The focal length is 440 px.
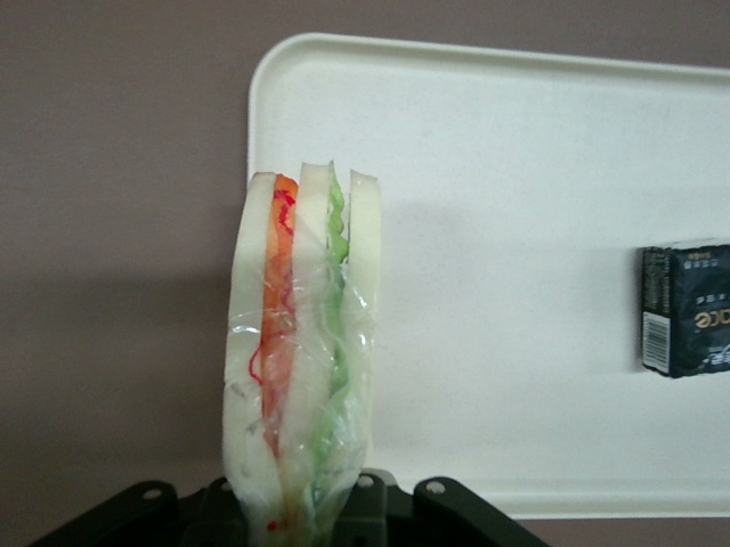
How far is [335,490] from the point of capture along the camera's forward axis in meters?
0.105

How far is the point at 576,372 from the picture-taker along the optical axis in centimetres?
26.6

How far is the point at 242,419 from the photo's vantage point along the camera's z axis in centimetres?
10.8

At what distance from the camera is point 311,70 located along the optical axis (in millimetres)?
231

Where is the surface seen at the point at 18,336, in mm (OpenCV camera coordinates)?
(-190, 31, 239)

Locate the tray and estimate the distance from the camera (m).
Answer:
[513,205], 0.250 m

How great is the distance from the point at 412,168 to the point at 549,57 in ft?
0.304

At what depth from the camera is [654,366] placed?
0.257m

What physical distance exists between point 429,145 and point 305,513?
19.5 cm

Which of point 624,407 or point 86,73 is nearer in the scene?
point 86,73

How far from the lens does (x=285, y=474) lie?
10.4 cm

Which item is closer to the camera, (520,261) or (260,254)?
(260,254)

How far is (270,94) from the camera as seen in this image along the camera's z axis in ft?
0.754

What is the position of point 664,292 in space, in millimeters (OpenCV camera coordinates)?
(166, 7, 246)

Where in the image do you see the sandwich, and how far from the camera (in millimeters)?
[302,341], 115 millimeters

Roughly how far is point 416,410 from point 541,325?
8.9cm

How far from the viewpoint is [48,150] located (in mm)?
228

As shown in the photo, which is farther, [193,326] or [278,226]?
[193,326]

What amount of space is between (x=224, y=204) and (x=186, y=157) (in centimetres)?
3.1
